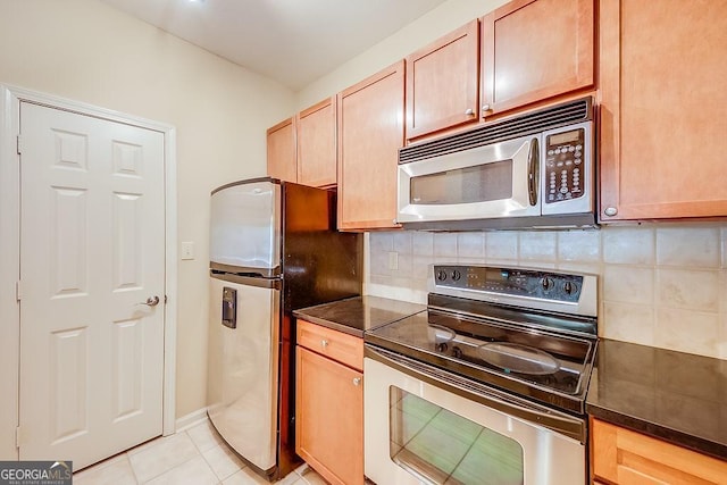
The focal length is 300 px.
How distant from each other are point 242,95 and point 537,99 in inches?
83.2

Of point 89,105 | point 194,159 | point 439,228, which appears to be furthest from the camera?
point 194,159

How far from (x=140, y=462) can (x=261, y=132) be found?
233 centimetres

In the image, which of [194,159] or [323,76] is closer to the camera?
[194,159]

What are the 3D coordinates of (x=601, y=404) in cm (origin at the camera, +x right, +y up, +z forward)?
(59, -40, 75)

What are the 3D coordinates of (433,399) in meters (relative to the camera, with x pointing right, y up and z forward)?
(0.25, -0.55, 1.06)

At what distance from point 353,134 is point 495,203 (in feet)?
3.13

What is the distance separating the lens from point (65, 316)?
1612 millimetres

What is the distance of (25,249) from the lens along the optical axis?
1.50 metres

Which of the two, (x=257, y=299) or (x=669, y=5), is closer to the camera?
(x=669, y=5)

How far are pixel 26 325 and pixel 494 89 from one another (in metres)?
2.46

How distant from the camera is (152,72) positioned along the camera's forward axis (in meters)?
1.91

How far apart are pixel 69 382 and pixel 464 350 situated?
2.06 metres

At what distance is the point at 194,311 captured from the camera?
2.11 m

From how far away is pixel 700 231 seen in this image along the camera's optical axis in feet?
3.48

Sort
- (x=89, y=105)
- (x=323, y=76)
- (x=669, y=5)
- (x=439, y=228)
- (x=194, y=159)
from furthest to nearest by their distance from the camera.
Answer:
(x=323, y=76), (x=194, y=159), (x=89, y=105), (x=439, y=228), (x=669, y=5)

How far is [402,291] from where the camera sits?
1.93 m

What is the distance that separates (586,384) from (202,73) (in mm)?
2706

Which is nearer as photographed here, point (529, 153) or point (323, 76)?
point (529, 153)

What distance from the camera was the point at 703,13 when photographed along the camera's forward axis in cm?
82

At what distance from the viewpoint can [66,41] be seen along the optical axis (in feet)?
5.25

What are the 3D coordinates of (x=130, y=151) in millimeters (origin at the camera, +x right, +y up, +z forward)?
(-1397, 544, 1808)

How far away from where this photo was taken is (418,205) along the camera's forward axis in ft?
4.57
